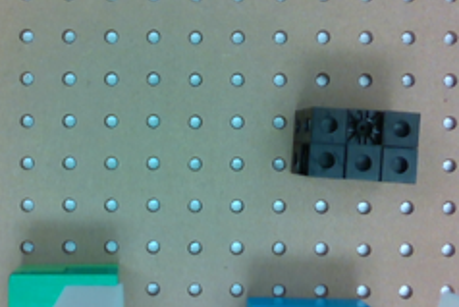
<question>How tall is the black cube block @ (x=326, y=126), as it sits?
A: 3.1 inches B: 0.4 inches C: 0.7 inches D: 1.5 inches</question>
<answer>D</answer>
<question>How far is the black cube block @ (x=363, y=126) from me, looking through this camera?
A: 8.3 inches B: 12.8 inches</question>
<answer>B</answer>
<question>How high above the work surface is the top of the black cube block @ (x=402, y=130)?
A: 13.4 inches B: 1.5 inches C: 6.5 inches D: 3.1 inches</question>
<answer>B</answer>
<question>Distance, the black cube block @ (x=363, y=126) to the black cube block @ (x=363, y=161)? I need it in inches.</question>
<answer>0.8 inches</answer>
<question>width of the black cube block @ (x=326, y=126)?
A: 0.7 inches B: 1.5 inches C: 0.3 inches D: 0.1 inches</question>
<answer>A</answer>
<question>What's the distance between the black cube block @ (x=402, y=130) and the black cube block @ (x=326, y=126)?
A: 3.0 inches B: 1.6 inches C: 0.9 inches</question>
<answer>B</answer>
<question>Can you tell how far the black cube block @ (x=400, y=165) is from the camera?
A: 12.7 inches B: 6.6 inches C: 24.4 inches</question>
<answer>A</answer>
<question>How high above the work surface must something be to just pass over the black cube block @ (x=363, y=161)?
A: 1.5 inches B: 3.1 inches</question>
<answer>A</answer>
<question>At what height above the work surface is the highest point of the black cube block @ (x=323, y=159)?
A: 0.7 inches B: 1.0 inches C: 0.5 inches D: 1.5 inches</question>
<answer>D</answer>
